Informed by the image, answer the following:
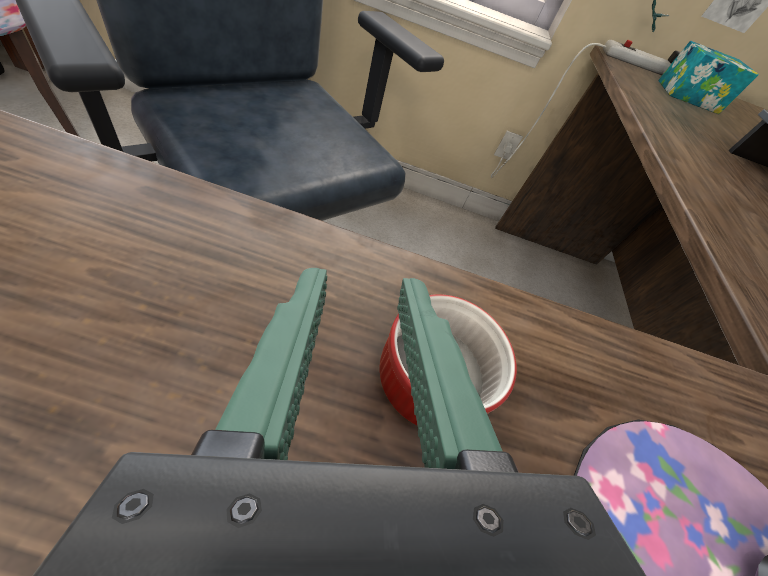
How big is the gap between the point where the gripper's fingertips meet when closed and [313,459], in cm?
12.1

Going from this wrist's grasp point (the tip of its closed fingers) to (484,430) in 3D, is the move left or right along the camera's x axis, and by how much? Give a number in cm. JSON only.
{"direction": "right", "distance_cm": 3.4}

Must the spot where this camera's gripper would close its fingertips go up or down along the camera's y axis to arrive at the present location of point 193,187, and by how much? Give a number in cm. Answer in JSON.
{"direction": "up", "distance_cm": 9.6}

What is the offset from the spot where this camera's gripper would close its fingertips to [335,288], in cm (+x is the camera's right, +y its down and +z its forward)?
(-3.2, 0.0, 12.9)

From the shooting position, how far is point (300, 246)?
316 millimetres

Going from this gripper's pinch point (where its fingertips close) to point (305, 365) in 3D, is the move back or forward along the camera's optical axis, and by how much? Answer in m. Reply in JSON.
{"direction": "back", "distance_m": 0.064}

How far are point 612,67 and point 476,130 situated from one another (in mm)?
526

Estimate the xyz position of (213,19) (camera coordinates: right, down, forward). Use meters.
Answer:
(-0.381, -0.601, 0.772)

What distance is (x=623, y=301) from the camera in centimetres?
159.2

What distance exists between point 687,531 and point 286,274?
350 mm

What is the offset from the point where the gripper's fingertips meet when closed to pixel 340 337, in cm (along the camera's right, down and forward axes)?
(-2.4, 3.8, 10.2)

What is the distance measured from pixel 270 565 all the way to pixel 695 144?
105.5 cm

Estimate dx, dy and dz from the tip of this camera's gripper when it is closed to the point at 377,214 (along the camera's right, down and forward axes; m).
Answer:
(-0.019, -0.330, 1.379)

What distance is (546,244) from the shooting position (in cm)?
168.9

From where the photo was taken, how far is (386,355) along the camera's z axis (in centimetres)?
24.0

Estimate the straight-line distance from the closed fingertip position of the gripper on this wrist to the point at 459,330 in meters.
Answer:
0.137

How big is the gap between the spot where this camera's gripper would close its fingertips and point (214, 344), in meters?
0.139

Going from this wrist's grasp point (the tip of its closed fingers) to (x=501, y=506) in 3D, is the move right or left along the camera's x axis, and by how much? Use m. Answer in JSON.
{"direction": "right", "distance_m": 0.029}

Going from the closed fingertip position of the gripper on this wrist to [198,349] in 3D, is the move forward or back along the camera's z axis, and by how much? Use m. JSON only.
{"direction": "forward", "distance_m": 0.071}

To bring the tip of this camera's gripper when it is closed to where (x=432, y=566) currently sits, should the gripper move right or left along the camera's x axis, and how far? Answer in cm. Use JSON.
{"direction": "right", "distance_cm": 1.7}
